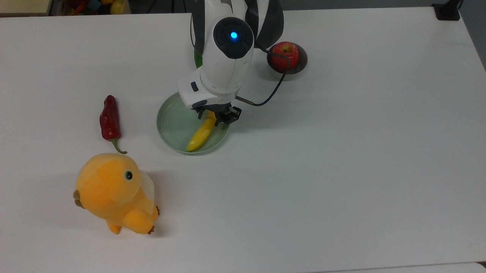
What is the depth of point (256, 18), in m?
0.631
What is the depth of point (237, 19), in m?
0.572
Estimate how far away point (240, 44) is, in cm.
56.1
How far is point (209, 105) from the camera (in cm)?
73.4
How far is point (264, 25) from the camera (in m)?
0.637
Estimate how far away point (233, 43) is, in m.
0.559
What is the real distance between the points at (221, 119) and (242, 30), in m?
0.308
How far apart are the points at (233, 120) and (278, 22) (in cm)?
26.0
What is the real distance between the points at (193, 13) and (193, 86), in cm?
13.9
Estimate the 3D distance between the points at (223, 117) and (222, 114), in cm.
1.0
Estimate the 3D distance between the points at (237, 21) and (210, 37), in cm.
5.5
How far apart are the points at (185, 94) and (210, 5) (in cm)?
17.5
